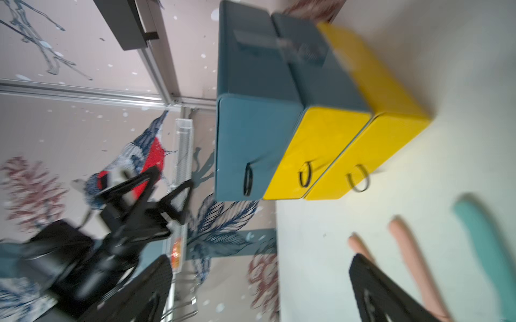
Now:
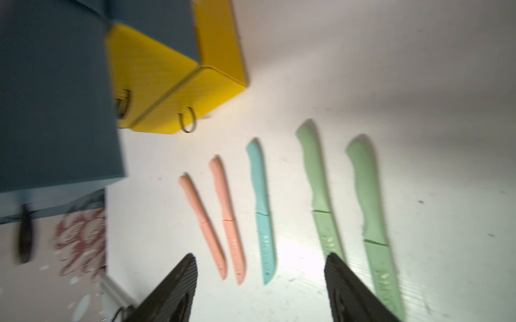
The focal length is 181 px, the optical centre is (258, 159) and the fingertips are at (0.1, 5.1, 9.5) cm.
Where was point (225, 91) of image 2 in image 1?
[402, 133]
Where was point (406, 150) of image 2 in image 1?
out of view
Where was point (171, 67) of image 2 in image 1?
[345, 128]
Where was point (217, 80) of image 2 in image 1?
[392, 124]
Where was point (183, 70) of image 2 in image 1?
[356, 127]
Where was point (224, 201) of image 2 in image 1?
[422, 282]
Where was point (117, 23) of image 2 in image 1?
[308, 108]
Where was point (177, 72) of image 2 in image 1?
[351, 131]
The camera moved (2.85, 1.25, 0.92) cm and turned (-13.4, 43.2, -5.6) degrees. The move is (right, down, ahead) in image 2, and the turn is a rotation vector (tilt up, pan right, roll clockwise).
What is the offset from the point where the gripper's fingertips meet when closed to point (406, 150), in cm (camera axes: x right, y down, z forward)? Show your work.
Same point in image 1: out of view, so can't triangulate
Depth ≈ 15.3 cm
Right of the camera = (x - centre x) * depth / focal length = (406 - 258) * 15.3 / 181 = 12.5 cm
Down from the camera = (y - centre y) * depth / focal length = (150 - 159) * 15.3 / 181 = -0.8 cm
From the fingertips = (right, down, depth) - fingertips = (12.5, -0.8, 15.3) - (0.1, 5.1, 9.5) = (12.4, -5.9, 5.8) cm
Between the fingers? no
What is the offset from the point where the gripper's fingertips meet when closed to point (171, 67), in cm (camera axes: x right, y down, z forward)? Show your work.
Same point in image 1: (345, 128)
Lens distortion: small
With the camera's turn undone = (345, 128) rotated by (13.4, -43.2, 5.6) degrees = (206, 85)
Parallax in x = 206 - 171 = 35 px
Pixels from centre = 206 - 258 = -52 px
Depth = (focal length * move right - pixels from centre * move ahead) / parallax = (181 * 2.85 - (-52) * 0.92) / 35 = (515.85 - (-47.84)) / 35 = 563.69 / 35 = 16.1 cm
Right of the camera ≈ -7.7 cm
Down from the camera ≈ -7.7 cm
From the fingertips = (right, down, depth) - fingertips = (-7.7, -7.7, 16.1) - (0.1, 5.1, 9.5) = (-7.8, -12.8, 6.6) cm
Between the fingers? no
